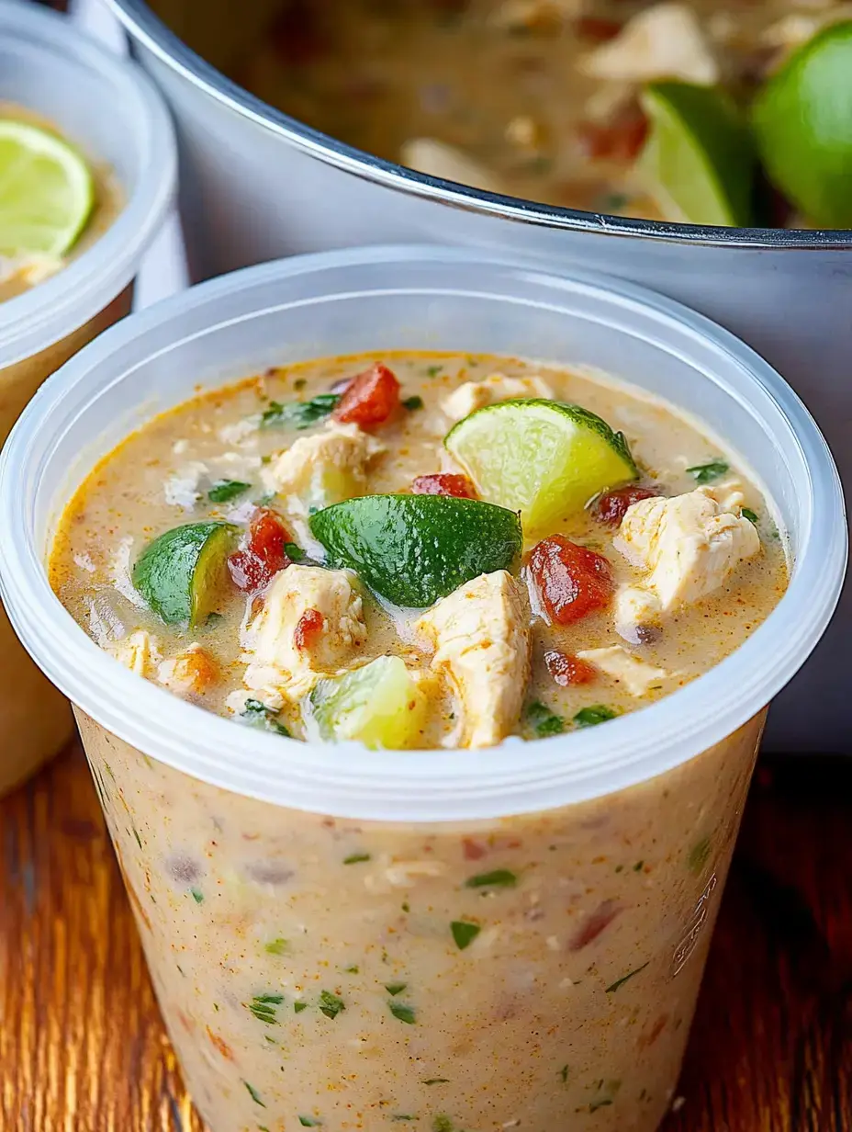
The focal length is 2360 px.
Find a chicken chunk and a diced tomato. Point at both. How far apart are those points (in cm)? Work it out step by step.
Chicken chunk: pixel (482, 654), depth ≈ 31.4 cm
Diced tomato: pixel (569, 580), depth ≈ 33.0 cm
Gap in the image plane ≈ 1.6 cm
Depth gap = 33.0 - 31.4 = 1.6 cm
Distance = √(gap in the image plane² + depth gap²) = √(1.6² + 1.6²) = 2.3 cm
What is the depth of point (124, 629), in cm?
33.3
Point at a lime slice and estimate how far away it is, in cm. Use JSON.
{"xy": [417, 542], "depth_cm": 33.0}
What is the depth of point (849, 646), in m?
0.393
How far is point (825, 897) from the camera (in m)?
0.399
